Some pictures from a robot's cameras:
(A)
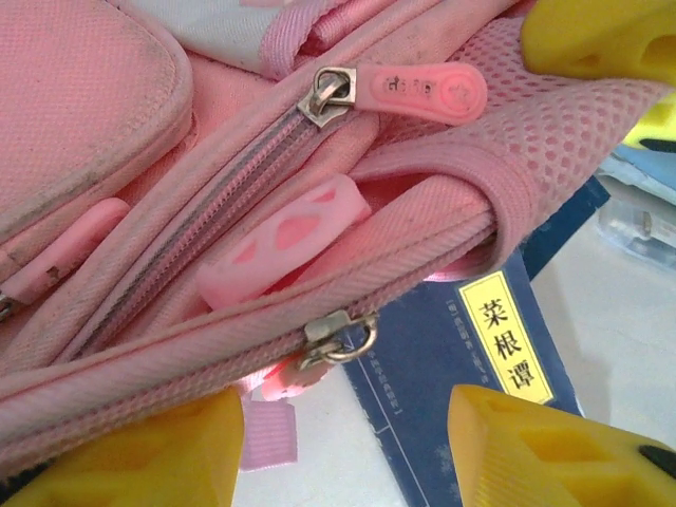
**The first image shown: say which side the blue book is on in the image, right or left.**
Right

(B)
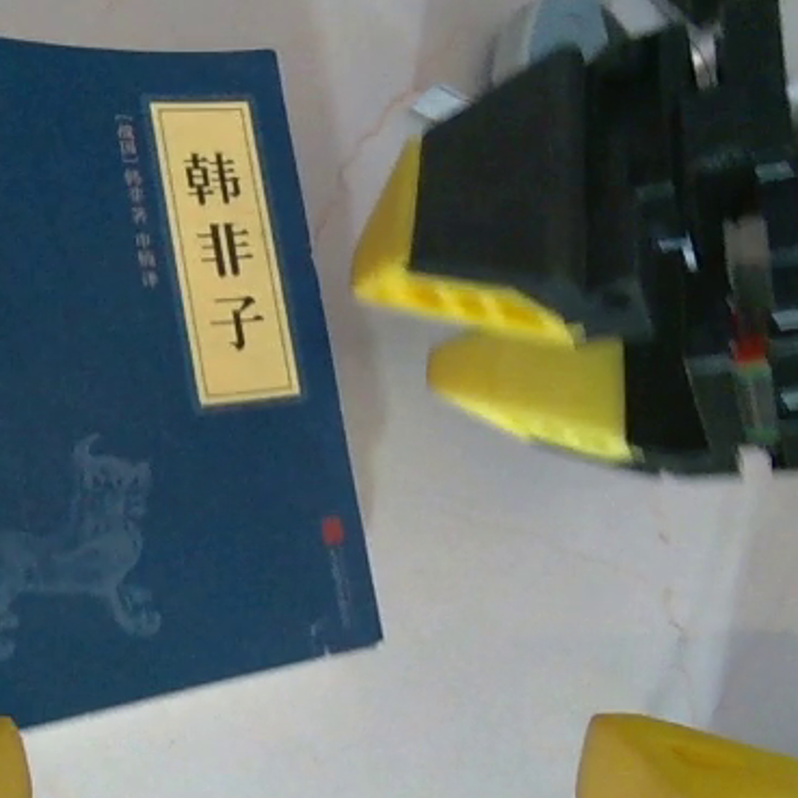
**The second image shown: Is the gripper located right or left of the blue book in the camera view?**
Right

